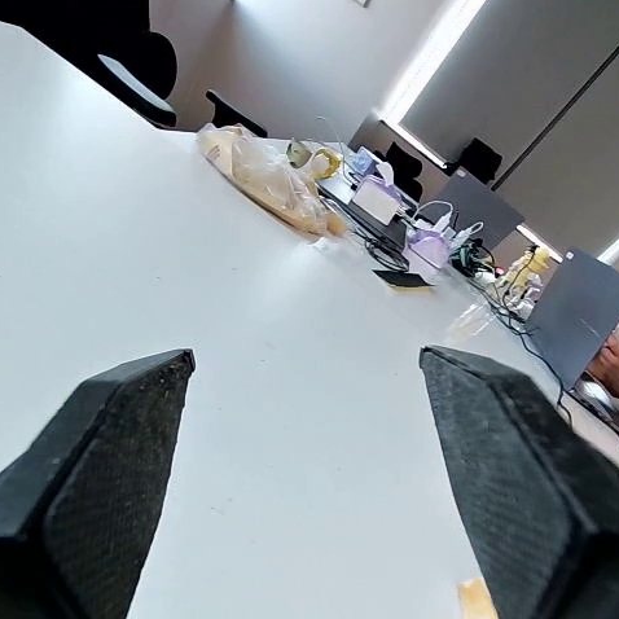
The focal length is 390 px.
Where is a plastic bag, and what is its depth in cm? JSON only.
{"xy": [259, 171], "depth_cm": 51.8}
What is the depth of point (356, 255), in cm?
63.1
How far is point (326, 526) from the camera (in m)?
0.208
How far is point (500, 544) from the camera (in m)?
0.065
